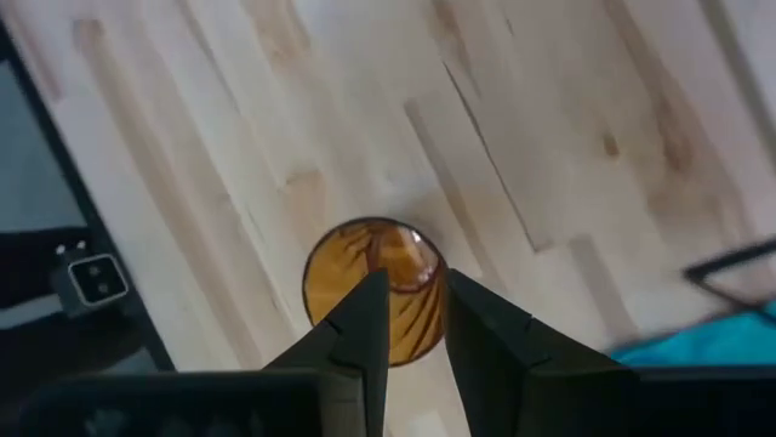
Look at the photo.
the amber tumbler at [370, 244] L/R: left
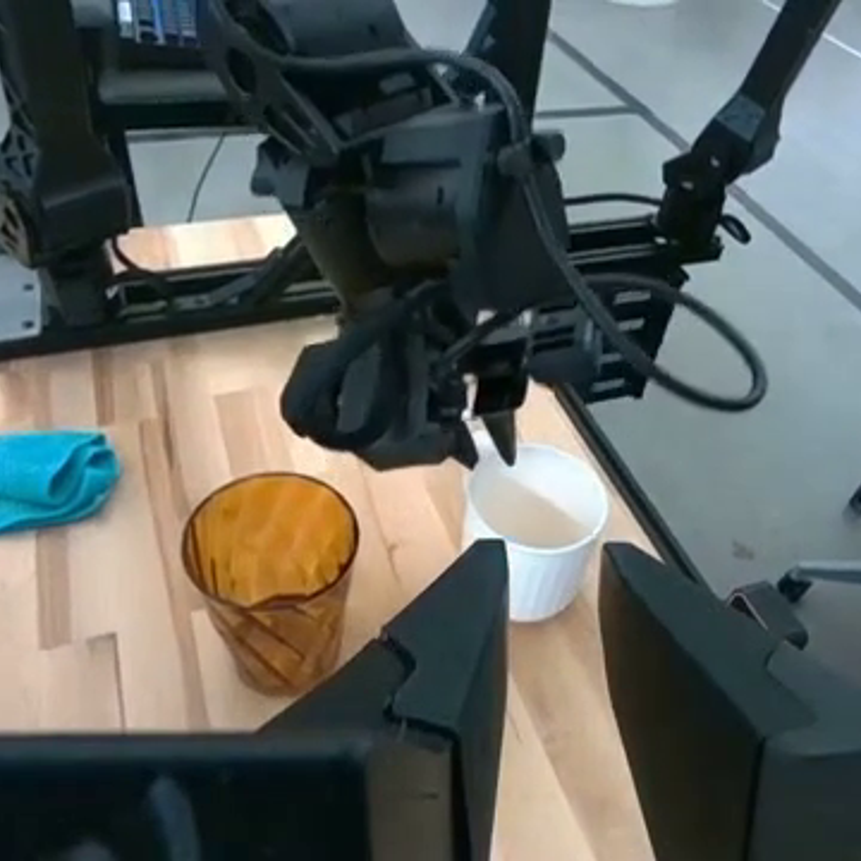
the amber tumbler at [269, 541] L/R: left
